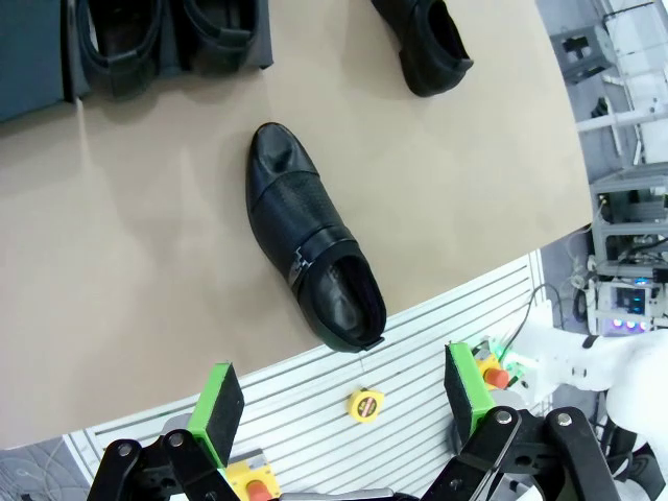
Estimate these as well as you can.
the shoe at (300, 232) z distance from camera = 40 centimeters
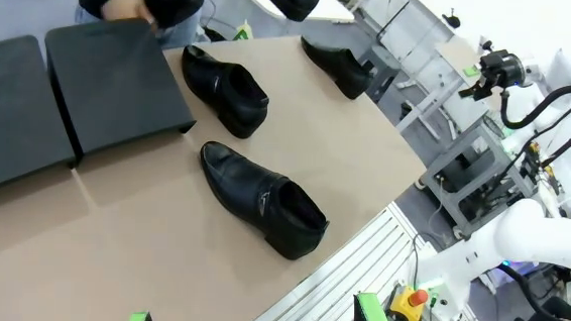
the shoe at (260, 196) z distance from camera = 61 centimeters
